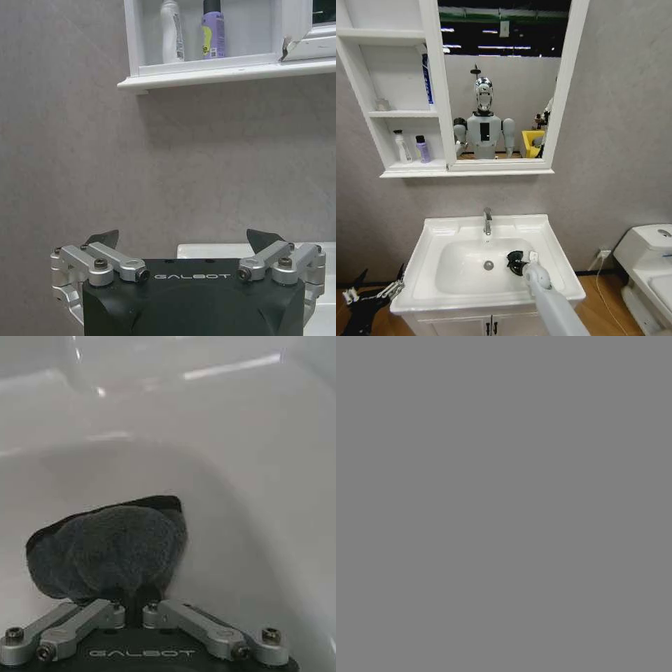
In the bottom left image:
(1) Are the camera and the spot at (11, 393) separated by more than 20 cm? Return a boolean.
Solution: true
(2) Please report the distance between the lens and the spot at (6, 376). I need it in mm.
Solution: Maybe 294 mm.
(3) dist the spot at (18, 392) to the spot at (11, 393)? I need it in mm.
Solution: Looks like 5 mm.
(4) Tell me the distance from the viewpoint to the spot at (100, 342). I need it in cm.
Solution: Its depth is about 29.7 cm.
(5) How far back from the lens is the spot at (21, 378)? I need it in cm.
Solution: Close to 29.8 cm.
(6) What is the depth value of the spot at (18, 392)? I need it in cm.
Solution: Looks like 28.9 cm.
